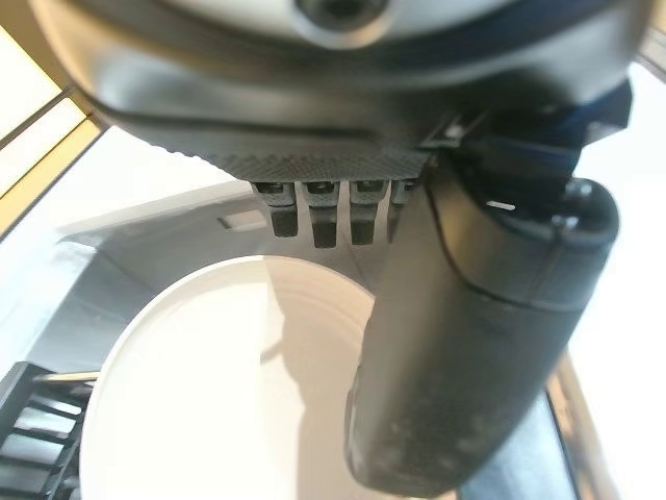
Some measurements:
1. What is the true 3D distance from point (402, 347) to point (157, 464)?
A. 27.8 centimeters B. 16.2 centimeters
B.
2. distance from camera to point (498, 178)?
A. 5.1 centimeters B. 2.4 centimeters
A.
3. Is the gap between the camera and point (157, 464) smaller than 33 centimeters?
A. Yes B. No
A.
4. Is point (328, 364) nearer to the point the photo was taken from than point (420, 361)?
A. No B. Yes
A.
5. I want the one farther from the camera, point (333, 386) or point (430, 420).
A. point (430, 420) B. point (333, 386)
B.
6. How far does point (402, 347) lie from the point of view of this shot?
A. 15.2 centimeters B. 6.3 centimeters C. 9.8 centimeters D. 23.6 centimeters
B.
